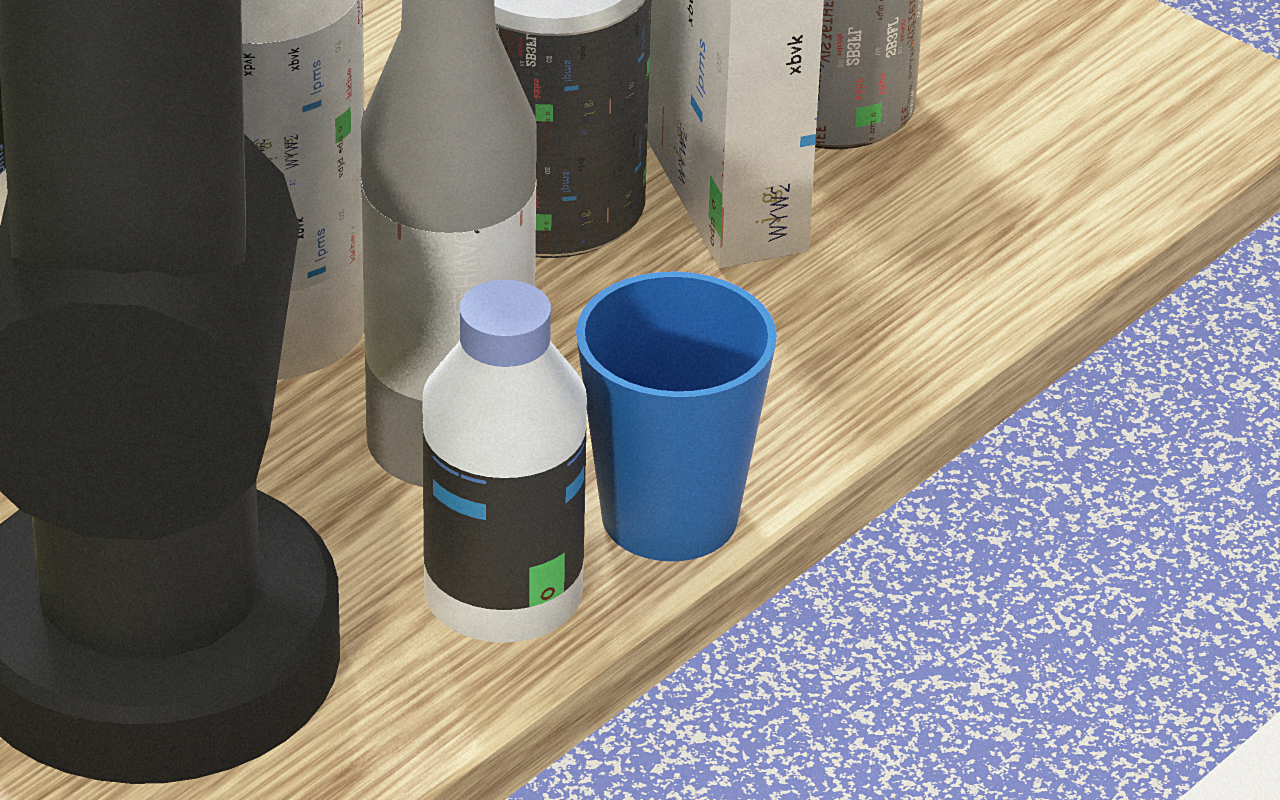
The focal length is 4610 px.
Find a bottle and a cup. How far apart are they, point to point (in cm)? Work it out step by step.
Bottle: pixel (504, 472), depth ≈ 152.9 cm
Cup: pixel (673, 407), depth ≈ 155.5 cm
Gap in the image plane ≈ 6.0 cm
Depth gap = 155.5 − 152.9 = 2.6 cm
Straight-line distance = √(gap in the image plane² + depth gap²) = √(6.0² + 2.6²) = 6.5 cm
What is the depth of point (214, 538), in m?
1.495
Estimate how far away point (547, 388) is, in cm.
152.5
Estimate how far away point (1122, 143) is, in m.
1.809
